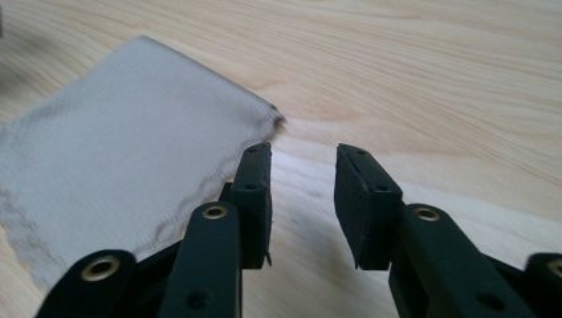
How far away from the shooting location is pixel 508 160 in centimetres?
13.3

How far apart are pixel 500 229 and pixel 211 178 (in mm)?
128

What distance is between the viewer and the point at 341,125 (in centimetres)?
15.3

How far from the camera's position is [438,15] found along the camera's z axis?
19.5 cm

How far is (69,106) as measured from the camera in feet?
0.593

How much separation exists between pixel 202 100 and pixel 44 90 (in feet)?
0.376

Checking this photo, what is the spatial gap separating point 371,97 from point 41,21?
0.903 ft

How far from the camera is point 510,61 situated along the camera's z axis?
166 mm

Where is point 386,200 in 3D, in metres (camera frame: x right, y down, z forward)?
(0.025, 0.010, 0.068)

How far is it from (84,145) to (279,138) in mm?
111

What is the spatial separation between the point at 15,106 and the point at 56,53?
5.3 cm

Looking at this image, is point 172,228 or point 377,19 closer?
point 172,228

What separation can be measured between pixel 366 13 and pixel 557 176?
0.148 m

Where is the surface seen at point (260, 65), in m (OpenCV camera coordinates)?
(-0.013, -0.060, 0.184)

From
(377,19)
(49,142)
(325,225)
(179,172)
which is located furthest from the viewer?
(377,19)

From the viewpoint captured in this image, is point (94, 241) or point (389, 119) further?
point (389, 119)

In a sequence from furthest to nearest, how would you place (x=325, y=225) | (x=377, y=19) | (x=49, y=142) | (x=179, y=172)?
1. (x=377, y=19)
2. (x=49, y=142)
3. (x=179, y=172)
4. (x=325, y=225)

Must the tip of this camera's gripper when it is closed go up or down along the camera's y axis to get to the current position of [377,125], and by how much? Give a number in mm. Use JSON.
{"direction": "up", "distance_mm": 24}

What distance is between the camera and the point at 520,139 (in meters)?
0.138

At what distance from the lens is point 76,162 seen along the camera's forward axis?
0.156 m

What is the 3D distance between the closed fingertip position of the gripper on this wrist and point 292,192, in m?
0.024

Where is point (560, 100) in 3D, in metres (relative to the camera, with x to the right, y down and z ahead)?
(0.144, -0.030, 0.148)

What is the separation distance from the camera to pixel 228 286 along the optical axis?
1.90 inches

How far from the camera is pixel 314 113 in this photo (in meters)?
0.159

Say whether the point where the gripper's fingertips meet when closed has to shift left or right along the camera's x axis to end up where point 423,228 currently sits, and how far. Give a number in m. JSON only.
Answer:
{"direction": "right", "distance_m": 0.021}

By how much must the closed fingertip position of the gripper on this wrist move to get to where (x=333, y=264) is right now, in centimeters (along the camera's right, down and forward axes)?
(1.2, 3.6, 0.3)

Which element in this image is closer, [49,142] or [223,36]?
[49,142]
